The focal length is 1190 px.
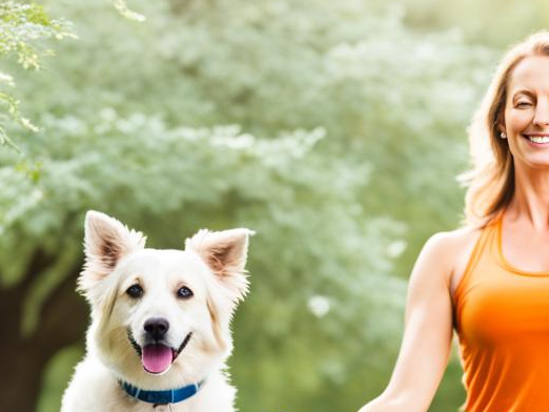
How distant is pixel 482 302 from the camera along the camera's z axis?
4.41 m

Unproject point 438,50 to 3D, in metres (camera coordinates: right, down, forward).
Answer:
(1.58, -1.49, 11.60)

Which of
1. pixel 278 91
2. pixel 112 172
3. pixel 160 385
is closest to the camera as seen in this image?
pixel 160 385

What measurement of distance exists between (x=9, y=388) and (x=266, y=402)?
7.24 metres

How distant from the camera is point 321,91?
11056mm

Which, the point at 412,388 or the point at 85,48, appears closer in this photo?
the point at 412,388

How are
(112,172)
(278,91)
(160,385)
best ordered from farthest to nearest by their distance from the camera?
1. (278,91)
2. (112,172)
3. (160,385)

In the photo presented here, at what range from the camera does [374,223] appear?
11136 millimetres

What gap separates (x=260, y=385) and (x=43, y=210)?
25.9 ft

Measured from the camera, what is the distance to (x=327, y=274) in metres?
10.5

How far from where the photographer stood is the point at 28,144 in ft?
30.5

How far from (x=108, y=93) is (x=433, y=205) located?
3.43 meters

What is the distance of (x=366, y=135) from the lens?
11.5m

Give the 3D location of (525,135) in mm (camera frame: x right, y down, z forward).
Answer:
(957, -270, 4575)

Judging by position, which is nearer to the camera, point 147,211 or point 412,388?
point 412,388

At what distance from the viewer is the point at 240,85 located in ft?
36.2

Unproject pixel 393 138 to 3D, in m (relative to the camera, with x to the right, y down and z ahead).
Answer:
(1.16, -0.65, 11.60)

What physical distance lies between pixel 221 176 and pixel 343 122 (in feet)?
6.44

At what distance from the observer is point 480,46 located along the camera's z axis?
14.2m

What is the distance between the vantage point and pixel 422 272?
15.3 ft

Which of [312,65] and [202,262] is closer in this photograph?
[202,262]

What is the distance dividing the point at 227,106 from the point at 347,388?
9.71 metres

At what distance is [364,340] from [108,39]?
12.2ft
